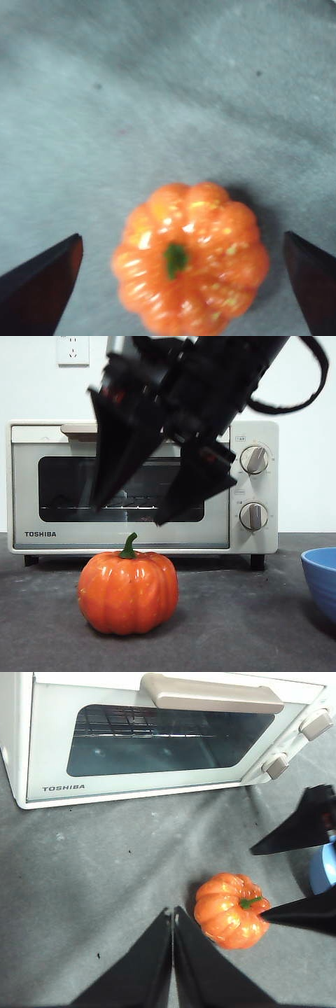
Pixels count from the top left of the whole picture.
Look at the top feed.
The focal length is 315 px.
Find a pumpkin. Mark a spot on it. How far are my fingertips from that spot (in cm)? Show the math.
Where the fingertips would meet: pixel (185, 242), depth ≈ 12.3 cm
Pumpkin: pixel (190, 257), depth ≈ 15.5 cm
Ahead = object depth - fingertip depth = 15.5 - 12.3 = 3.2 cm
Right of the fingertips ≈ 0.3 cm
Down from the fingertips ≈ 1.5 cm
Total distance = sqrt(ahead^2 + right^2 + down^2) = sqrt(3.2^2 + 0.3^2 + 1.5^2) = 3.5 cm
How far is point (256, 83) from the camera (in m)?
0.22
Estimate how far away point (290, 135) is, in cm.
21.0
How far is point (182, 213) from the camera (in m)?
0.16
